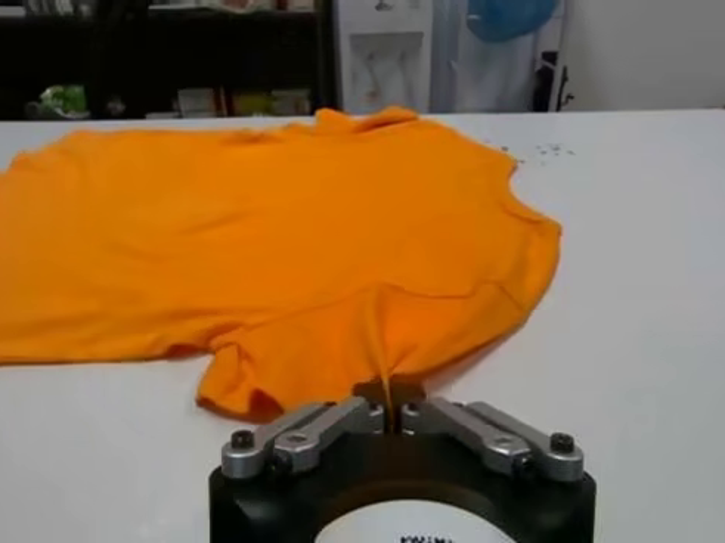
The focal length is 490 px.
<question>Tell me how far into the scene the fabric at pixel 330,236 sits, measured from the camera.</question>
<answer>approximately 383 mm</answer>
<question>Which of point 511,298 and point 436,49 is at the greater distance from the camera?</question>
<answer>point 436,49</answer>
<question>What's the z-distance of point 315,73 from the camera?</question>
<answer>approximately 1908 mm</answer>
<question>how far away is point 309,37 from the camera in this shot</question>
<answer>approximately 1846 mm</answer>
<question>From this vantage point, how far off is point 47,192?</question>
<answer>approximately 467 mm</answer>
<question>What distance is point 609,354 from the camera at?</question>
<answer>approximately 269 mm</answer>
